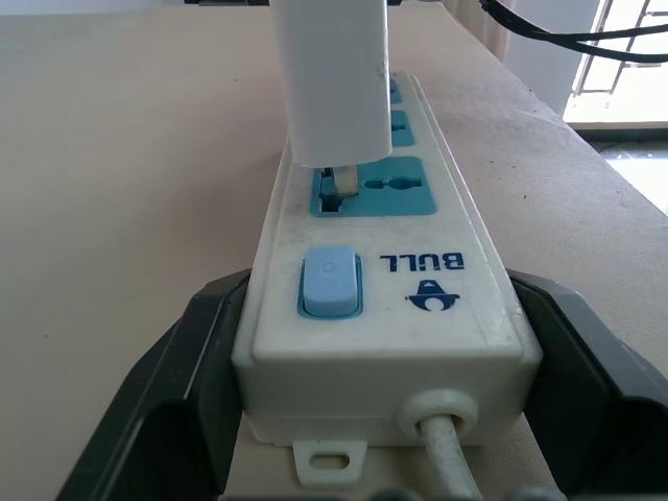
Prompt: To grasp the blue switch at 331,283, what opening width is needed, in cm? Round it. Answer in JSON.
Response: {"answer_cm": 1}

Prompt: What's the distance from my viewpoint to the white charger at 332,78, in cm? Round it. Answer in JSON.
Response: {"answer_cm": 8}

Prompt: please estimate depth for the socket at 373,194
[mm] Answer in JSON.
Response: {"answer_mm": 116}

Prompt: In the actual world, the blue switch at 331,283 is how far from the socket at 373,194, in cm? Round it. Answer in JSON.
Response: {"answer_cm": 4}

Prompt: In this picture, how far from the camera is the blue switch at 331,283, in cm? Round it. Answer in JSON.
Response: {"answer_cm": 8}

